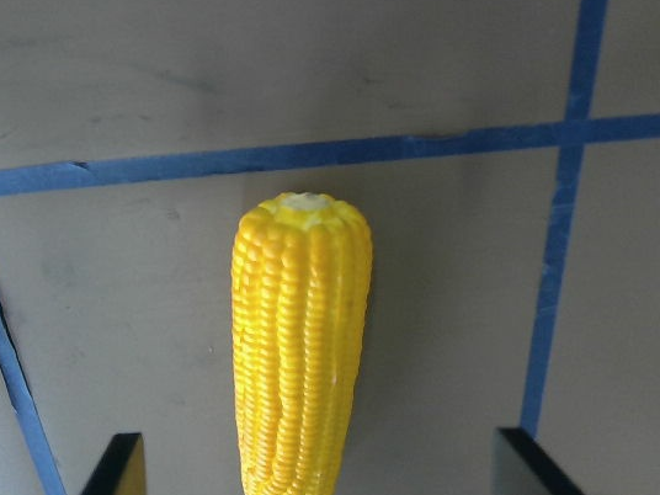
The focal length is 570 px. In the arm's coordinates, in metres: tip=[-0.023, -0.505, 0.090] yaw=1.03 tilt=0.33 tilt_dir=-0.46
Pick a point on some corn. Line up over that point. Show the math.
Corn: pixel (303, 249)
Spot straight below the gripper: (299, 341)
Gap right in the image ≈ 0.002 m
Gap up in the image ≈ 0.034 m
Image right, in the arm's axes = (cos(yaw), sin(yaw)) = (cos(1.03), sin(1.03)) = (0.515, 0.857)
Image up, in the arm's axes = (-sin(yaw), cos(yaw)) = (-0.857, 0.515)
Move = gap right · image right + gap up · image up = 0.002 · (0.515, 0.857) + 0.034 · (-0.857, 0.515) = (-0.028, 0.019) m
Target = tip + move = (-0.023, -0.505) + (-0.028, 0.019) = (-0.051, -0.486) m
Distance to move = √((-0.028)² + 0.019²) = 0.034 m
Lined up already (within 0.02 m)? 0.034 ≥ 0.02, so no
